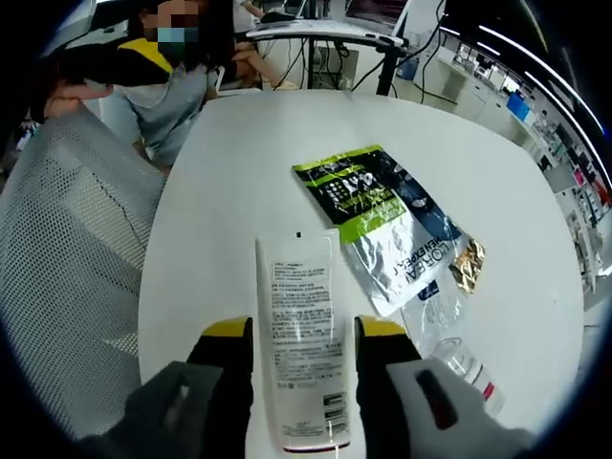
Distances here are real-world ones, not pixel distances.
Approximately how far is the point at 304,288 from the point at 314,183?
10.3cm

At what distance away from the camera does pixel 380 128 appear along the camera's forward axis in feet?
0.807

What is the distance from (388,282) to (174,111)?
1.938ft

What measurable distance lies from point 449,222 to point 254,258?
18.9 centimetres

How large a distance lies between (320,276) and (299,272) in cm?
1.4

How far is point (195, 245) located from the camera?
5.98 inches

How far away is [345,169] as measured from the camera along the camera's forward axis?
0.645ft

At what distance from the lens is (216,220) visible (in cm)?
16.4

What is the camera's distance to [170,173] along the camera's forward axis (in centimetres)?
19.4

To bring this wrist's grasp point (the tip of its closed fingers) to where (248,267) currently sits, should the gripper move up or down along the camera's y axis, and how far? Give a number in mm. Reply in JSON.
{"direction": "up", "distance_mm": 27}

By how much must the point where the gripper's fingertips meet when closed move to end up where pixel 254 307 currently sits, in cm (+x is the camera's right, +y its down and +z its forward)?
(-4.6, 0.0, 0.3)

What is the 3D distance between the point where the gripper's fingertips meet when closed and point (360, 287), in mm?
35

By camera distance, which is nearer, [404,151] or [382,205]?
[382,205]

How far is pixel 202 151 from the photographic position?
0.212 meters

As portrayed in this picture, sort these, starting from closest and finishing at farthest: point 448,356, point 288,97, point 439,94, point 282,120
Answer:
point 448,356 → point 282,120 → point 288,97 → point 439,94

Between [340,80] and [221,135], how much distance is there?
6.319 ft

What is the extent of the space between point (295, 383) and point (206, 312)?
0.082 meters

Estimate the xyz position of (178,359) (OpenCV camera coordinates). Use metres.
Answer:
(-0.094, 0.097, 0.105)

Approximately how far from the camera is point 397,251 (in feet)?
0.493

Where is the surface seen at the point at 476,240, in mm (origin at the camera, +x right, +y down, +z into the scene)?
(191, 13, 161)

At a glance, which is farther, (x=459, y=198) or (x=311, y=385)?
(x=459, y=198)

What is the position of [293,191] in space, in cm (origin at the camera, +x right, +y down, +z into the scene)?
(-1.0, -3.4, 18.2)

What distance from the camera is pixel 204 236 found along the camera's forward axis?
156 millimetres

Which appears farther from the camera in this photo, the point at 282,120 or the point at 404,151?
the point at 282,120

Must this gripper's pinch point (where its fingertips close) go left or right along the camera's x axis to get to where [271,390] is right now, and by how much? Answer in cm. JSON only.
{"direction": "left", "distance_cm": 3.3}

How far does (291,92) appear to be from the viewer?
298mm

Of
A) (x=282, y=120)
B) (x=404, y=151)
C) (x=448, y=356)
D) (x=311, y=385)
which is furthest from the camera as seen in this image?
(x=282, y=120)
